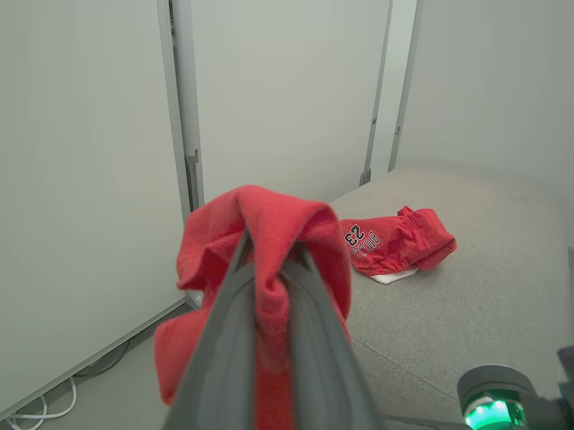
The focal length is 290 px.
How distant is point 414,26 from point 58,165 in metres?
1.369

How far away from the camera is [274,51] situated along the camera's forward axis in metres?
0.812

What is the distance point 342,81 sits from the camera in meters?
1.129

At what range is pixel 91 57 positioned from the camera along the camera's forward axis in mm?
491

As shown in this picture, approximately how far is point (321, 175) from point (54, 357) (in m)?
1.024

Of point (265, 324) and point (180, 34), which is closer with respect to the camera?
point (265, 324)

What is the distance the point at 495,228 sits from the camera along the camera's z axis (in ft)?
2.183

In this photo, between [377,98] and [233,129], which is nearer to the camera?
[233,129]

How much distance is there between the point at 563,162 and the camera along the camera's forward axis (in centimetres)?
101.6

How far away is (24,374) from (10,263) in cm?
24.8

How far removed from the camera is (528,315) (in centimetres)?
44.3

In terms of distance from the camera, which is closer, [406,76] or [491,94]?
[491,94]

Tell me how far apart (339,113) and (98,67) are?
2.921ft

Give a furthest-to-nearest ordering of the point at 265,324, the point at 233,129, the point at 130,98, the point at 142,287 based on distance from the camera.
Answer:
1. the point at 233,129
2. the point at 142,287
3. the point at 130,98
4. the point at 265,324

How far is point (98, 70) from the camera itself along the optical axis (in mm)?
505

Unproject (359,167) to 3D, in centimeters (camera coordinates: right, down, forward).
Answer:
(36.8, -24.2, 149.0)

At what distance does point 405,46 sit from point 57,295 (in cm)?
148.4

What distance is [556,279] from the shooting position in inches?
20.84

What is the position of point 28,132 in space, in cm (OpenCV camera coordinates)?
(-42.7, -13.7, 45.2)

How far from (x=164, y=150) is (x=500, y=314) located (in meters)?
0.705

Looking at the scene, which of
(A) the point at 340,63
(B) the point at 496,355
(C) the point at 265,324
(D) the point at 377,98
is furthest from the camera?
(D) the point at 377,98

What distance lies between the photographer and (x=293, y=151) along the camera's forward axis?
103.9 cm

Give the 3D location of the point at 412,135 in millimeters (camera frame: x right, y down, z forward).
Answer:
(592, -373, 1371)
